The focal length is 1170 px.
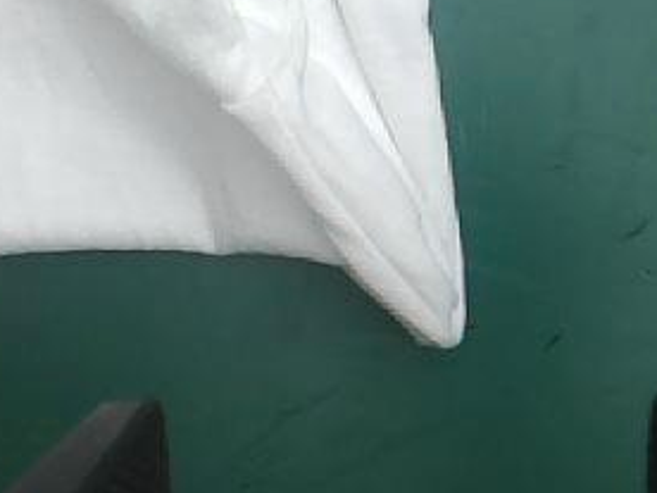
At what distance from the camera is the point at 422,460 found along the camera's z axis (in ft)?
0.912

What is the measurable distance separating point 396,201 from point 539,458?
6.9 cm

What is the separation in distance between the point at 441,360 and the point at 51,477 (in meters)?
0.179

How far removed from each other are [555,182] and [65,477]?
0.185 meters

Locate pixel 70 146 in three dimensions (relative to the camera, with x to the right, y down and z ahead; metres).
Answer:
(-0.060, -0.023, 0.276)

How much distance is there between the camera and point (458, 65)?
268 millimetres

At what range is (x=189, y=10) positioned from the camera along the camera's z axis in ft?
0.873

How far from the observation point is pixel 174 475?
11.17 inches

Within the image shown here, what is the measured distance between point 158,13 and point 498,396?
11.8 cm

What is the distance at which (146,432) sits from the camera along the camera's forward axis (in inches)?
4.51

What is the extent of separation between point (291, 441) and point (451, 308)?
5.0 cm

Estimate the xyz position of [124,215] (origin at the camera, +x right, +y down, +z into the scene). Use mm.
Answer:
(-47, -7, 277)

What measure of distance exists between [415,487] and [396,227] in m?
0.062

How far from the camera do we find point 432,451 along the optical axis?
278 mm

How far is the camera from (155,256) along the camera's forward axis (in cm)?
27.9

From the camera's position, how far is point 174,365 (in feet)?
0.922

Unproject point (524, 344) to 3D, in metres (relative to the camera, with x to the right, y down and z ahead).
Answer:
(0.046, 0.023, 0.273)

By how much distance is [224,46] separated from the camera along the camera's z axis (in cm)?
26.6
